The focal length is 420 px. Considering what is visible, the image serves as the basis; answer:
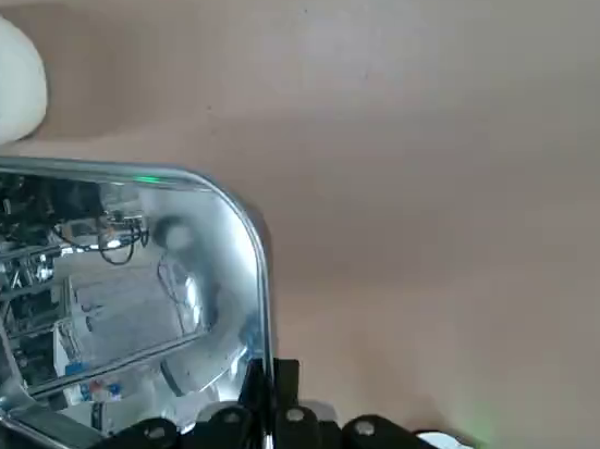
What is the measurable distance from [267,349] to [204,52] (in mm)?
419

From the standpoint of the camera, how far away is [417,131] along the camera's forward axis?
53.5cm

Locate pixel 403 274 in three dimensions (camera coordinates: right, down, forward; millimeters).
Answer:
(145, 70, 590)

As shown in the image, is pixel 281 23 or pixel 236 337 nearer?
pixel 236 337

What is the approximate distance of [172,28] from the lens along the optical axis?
46.3 cm

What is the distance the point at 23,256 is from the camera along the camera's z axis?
204 mm

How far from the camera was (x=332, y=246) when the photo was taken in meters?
0.560

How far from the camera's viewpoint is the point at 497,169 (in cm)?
56.8

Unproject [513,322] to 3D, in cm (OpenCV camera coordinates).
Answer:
(32.8, 15.1, 64.4)

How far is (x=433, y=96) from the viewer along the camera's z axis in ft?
1.729

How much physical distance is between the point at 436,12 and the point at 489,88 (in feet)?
0.386

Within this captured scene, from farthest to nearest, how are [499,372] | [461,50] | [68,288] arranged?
[499,372]
[461,50]
[68,288]

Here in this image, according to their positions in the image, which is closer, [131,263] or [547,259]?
[131,263]

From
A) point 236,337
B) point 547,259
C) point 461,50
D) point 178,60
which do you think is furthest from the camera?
point 547,259

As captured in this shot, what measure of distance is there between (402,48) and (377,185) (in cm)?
16.8

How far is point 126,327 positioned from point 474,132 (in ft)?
1.638

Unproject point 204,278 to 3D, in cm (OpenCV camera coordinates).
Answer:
(-3.9, 2.2, 17.2)

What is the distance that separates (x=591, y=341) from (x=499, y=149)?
379 mm

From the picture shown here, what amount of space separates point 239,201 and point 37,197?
0.350ft

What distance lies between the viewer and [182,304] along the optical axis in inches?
7.12

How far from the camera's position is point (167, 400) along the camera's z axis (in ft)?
0.661

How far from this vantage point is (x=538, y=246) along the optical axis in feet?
2.011

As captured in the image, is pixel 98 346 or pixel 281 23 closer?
pixel 98 346
